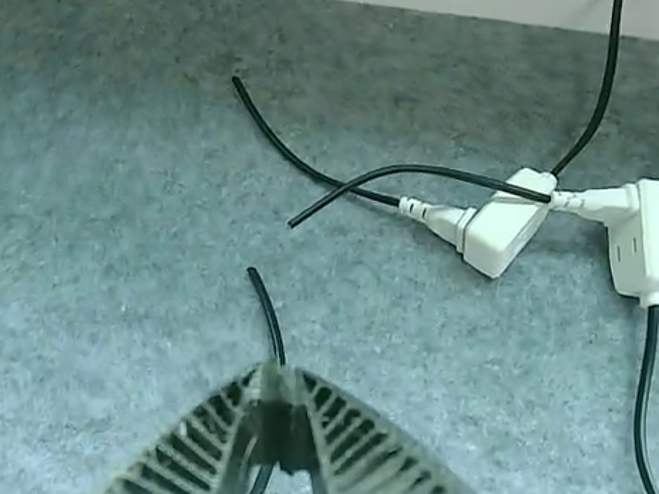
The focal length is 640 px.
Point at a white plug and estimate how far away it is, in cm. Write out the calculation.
Pixel: (639, 214)
Edge pixels: (614, 189), (630, 295)
Apparent size = √((630 - 614)² + (295 - 189)²) = 107 px
Real size ≈ 4.9 cm
Distance from the camera = focal length · real size / apparent size = 640 · 4.9 / 107 = 29.3 cm
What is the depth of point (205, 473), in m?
0.10
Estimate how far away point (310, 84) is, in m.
0.38
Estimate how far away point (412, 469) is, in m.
0.10
